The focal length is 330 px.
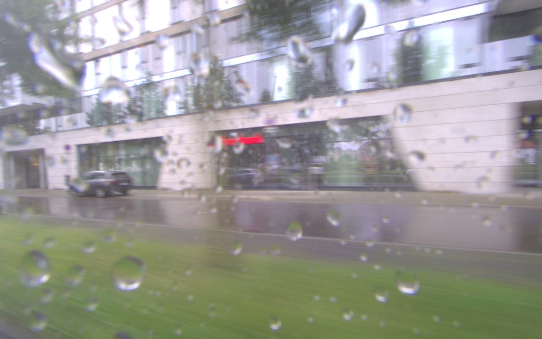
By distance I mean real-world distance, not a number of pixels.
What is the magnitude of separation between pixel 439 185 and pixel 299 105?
25.3 feet

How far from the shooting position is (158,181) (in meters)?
23.4

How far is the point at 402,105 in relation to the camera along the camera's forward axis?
15006 mm

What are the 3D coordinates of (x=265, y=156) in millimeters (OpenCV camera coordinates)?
(-379, -875, 22665)

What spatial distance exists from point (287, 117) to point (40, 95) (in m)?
10.9

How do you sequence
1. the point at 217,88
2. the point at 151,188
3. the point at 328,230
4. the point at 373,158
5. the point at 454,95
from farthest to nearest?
the point at 151,188 → the point at 373,158 → the point at 454,95 → the point at 328,230 → the point at 217,88

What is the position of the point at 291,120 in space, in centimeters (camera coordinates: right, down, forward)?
(110, -254, 1766)

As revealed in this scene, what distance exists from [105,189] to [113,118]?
8482mm

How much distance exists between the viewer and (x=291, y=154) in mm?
18821

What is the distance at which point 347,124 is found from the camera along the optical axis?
16.8 m

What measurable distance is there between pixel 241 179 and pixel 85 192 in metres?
9.31

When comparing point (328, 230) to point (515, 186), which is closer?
point (328, 230)

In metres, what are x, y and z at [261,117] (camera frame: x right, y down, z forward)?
(-0.55, -2.80, 18.54)

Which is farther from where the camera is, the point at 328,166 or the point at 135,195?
the point at 135,195

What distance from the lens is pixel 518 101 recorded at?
13.0 meters

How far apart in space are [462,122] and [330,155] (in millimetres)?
6121

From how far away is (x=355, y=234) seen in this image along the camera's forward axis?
7.34 metres

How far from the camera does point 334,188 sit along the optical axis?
16828 millimetres

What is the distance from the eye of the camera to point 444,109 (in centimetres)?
1421

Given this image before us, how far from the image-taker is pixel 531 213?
29.3 ft

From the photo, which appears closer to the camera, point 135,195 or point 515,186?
point 515,186

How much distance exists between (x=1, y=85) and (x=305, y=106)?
1244 cm

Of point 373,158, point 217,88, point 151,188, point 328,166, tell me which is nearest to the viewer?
point 217,88
